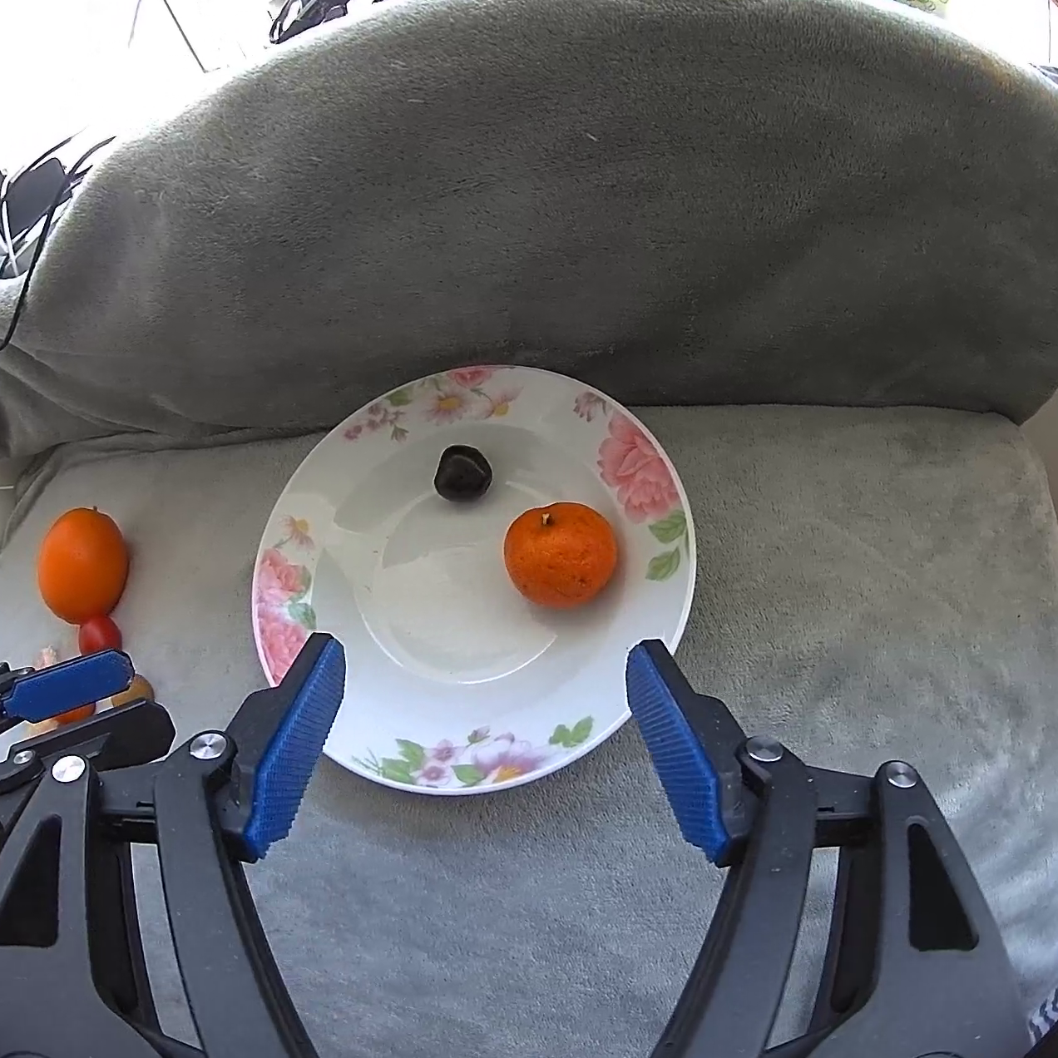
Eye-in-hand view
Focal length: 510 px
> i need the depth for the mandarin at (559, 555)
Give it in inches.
Approx. 7 inches.
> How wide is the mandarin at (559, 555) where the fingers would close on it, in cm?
Approx. 4 centimeters.
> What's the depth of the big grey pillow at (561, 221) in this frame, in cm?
Approx. 15 centimeters.
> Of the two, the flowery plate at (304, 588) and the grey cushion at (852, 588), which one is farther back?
The flowery plate.
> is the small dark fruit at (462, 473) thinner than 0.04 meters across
Yep.
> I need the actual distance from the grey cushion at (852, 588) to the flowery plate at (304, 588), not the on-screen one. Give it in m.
Approx. 0.23 meters.
